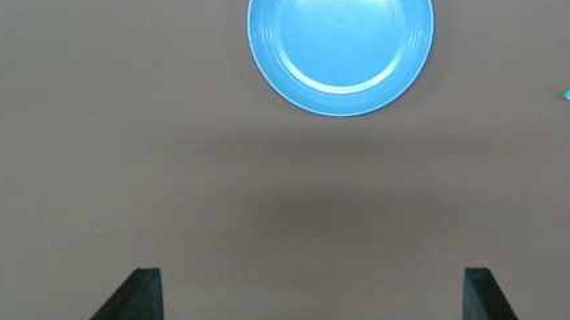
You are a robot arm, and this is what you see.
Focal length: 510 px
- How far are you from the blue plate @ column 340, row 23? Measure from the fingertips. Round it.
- 0.42 m.
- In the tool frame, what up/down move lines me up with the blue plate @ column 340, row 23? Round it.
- Up 0.10 m.
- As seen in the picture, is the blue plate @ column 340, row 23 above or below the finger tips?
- Above.
